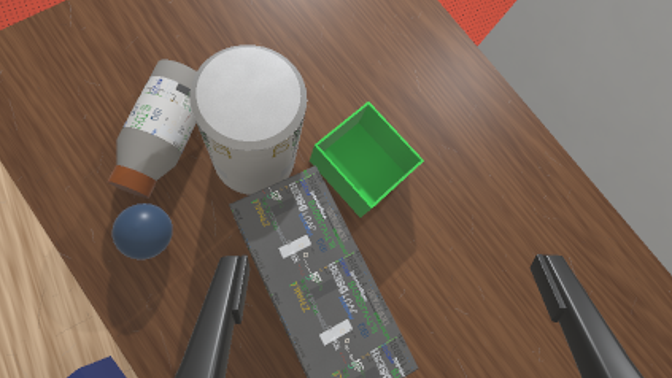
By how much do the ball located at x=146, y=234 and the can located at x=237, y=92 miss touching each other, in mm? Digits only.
47
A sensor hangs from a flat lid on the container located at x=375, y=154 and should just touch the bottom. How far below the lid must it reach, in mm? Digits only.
40
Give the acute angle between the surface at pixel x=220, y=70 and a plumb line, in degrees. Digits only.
90
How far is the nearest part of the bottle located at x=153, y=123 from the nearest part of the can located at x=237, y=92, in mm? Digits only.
17
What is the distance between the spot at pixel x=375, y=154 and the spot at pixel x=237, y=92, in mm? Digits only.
163
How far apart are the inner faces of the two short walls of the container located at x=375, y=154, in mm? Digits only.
61
